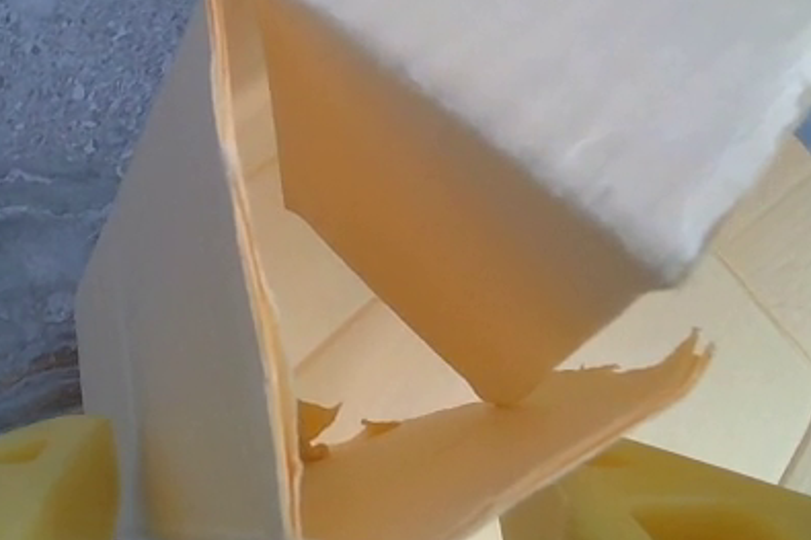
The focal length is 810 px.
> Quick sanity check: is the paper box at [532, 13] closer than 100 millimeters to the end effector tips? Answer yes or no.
Yes.
